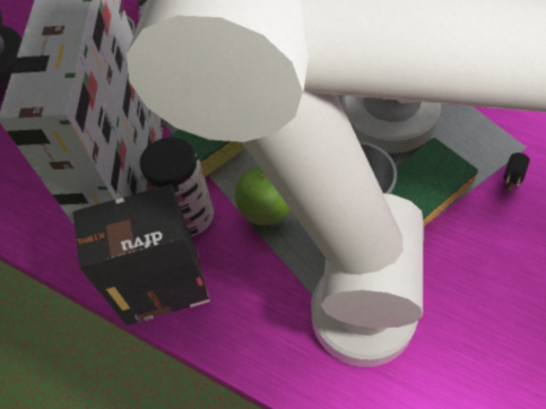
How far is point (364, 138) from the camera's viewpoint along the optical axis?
0.755 m

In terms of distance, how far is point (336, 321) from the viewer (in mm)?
609

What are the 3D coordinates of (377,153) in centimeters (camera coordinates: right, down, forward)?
(11.8, -5.8, 63.7)

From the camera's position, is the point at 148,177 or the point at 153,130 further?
the point at 153,130

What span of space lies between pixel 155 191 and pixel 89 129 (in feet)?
0.292

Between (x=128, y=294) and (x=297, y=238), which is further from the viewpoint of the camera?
(x=297, y=238)

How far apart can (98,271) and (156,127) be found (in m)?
0.292

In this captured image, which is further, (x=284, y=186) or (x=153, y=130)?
(x=153, y=130)

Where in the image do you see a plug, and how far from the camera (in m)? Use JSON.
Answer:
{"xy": [516, 170], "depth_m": 0.706}

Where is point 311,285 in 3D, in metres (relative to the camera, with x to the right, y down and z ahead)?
(0.046, 0.096, 0.671)

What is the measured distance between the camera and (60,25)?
1.719 ft

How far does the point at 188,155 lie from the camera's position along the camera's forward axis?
2.052 ft

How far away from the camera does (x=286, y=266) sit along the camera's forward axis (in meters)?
0.688

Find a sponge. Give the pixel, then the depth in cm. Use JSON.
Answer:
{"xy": [433, 177], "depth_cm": 70.5}

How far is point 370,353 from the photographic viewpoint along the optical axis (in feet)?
1.932

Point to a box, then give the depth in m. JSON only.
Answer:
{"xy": [78, 88], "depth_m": 0.495}

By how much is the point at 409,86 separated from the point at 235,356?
417mm

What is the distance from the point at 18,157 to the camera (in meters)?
0.803

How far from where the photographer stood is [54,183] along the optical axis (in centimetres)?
54.9

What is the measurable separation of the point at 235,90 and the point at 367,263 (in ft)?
0.750
